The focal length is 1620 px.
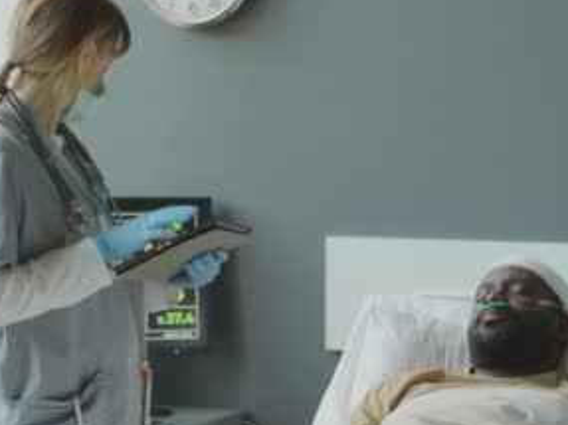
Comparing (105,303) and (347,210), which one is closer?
(105,303)

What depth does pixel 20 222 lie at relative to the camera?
8.69 feet

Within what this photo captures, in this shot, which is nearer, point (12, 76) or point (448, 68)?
point (12, 76)

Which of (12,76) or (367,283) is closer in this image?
(12,76)

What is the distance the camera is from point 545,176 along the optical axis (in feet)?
11.8

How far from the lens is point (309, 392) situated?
3.86 m

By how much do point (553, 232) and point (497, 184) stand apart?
0.55 ft

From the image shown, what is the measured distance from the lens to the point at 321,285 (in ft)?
12.5

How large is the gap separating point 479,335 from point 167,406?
1210 millimetres

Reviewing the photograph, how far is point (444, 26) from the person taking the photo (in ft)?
12.1

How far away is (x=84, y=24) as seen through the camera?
2655 millimetres

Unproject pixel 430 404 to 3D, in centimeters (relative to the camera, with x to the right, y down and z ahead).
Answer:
(26, 34, 281)

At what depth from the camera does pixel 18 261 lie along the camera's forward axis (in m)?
2.65

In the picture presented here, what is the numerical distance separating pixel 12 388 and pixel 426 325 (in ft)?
2.94

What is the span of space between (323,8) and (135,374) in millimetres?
1285

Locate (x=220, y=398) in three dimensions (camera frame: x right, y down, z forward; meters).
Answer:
(-0.15, 0.45, 3.96)

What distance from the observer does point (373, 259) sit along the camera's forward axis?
12.3 ft

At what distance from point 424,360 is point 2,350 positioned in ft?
2.87

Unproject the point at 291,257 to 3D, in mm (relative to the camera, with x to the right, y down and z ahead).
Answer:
(19, 108, 3847)

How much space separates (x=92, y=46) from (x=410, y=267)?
4.10 ft

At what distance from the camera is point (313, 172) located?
3.81 metres
